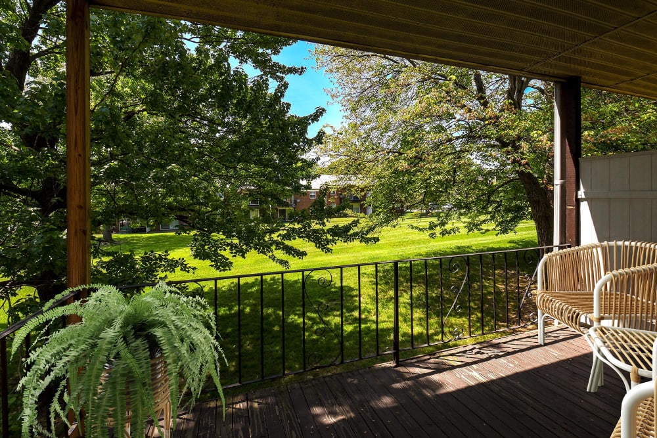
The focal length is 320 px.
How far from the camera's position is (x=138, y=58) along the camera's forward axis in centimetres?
313

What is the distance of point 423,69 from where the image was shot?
5.69 meters

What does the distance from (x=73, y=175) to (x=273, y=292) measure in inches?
214

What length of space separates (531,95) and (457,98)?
1401 millimetres

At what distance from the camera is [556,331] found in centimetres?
305

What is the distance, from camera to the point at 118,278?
10.2 feet

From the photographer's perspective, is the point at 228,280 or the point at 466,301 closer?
the point at 466,301

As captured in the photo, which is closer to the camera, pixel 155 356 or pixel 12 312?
pixel 155 356

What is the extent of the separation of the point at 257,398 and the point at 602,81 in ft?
14.1

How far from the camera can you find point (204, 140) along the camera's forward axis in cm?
398

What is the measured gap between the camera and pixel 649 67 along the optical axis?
2.87 m

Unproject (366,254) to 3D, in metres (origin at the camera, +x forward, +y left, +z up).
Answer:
(11.35, -1.34, -1.26)

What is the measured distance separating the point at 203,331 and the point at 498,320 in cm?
517

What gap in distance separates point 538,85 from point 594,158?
395 cm

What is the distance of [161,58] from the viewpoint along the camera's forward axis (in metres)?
3.35

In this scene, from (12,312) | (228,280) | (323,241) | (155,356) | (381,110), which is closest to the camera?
(155,356)

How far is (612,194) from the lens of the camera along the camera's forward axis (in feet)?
9.32

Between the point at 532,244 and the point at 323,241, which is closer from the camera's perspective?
the point at 323,241

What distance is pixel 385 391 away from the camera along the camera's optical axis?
85.7 inches

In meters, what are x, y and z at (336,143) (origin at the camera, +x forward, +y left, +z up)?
(6.73, -0.16, 1.59)

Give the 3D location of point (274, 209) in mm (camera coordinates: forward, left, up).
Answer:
(4285, 728, 124)

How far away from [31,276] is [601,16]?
4955 mm

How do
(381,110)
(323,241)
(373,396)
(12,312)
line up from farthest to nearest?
(381,110)
(323,241)
(12,312)
(373,396)
